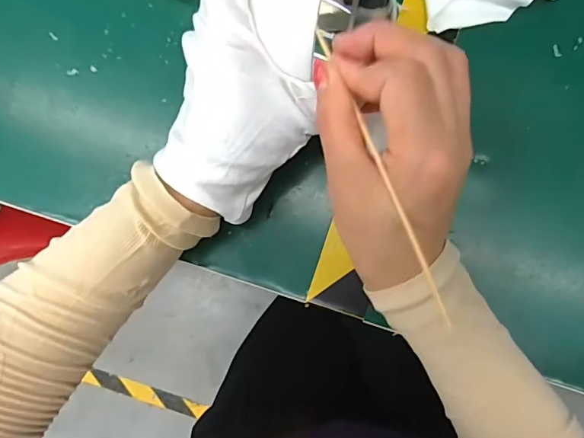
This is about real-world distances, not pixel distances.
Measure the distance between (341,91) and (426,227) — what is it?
0.226 ft

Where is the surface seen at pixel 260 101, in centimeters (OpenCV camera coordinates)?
(-1.4, -5.7, 21.8)

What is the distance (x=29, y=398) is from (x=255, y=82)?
20.1cm

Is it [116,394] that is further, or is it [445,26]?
[116,394]

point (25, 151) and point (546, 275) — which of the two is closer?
point (546, 275)

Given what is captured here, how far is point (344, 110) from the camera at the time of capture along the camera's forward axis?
7.33 inches

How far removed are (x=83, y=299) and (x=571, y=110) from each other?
0.993ft

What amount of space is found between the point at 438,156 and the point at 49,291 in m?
0.207

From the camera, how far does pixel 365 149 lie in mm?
183

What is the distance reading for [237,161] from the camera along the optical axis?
227 millimetres

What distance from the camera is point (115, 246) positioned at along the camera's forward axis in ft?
0.775

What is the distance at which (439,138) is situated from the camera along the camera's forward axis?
16.4cm

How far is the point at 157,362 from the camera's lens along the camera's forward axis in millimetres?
1107

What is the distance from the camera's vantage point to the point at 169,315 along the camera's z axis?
111.6 centimetres

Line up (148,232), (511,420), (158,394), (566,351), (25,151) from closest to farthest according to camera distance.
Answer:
1. (511,420)
2. (148,232)
3. (25,151)
4. (566,351)
5. (158,394)

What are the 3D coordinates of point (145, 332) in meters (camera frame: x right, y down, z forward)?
(-0.355, 0.285, 1.112)

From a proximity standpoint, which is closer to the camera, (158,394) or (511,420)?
(511,420)

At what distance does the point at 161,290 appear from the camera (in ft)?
3.646

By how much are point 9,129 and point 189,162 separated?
458 millimetres

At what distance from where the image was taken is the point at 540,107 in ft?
0.829

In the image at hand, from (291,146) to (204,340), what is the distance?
0.967 meters

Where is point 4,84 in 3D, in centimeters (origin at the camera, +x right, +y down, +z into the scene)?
(-31.9, -15.0, 55.5)

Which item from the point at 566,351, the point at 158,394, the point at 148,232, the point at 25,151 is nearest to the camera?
the point at 148,232
